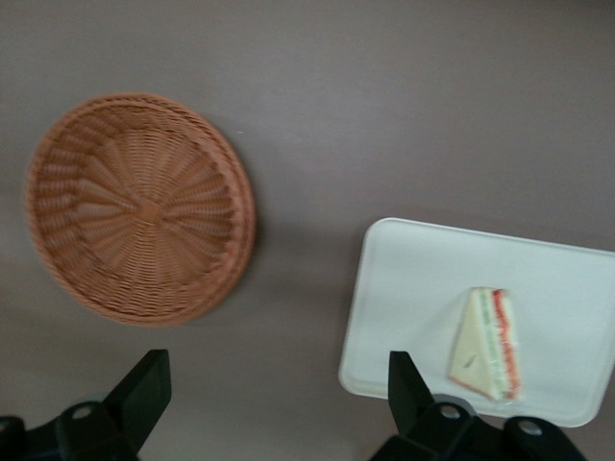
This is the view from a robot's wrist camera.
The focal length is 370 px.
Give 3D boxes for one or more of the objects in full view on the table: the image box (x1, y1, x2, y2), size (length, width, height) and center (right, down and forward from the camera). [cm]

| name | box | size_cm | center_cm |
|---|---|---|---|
| brown wicker basket | [26, 93, 256, 326] | [28.2, 28.1, 6.0] | [-20.8, -2.3, 48.7] |

